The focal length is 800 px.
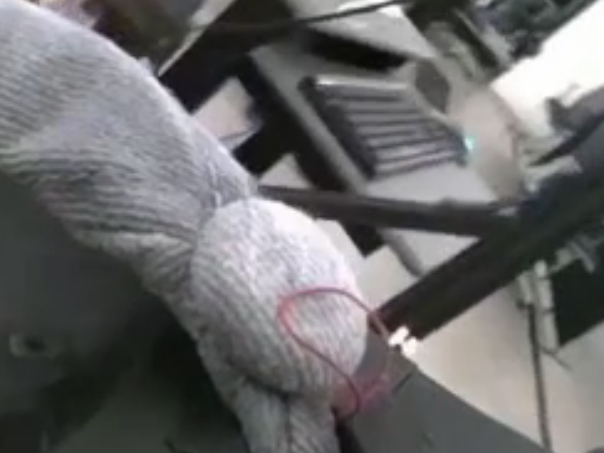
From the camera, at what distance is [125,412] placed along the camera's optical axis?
0.067m

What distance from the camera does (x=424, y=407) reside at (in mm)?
71

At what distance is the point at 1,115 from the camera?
0.287 feet

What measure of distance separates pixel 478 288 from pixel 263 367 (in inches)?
25.52

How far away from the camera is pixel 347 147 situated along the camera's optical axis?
1071mm

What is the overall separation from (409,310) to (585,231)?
0.156 meters

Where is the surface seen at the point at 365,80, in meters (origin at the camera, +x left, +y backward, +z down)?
(-0.096, -1.308, -0.236)

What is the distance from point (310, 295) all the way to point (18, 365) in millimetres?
67

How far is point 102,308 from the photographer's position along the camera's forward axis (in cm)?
12.3

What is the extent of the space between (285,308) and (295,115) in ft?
3.198

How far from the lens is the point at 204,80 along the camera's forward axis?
106.7cm

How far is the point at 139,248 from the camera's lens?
0.279 feet

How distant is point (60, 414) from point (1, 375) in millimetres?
12

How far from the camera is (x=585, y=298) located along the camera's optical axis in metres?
4.520

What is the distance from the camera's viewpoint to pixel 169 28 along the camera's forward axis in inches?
26.68

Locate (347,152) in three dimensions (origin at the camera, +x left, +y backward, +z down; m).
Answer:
(-0.055, -1.064, -0.098)

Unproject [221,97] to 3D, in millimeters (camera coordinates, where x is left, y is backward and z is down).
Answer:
(117, -1133, -184)

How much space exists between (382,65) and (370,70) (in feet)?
0.154
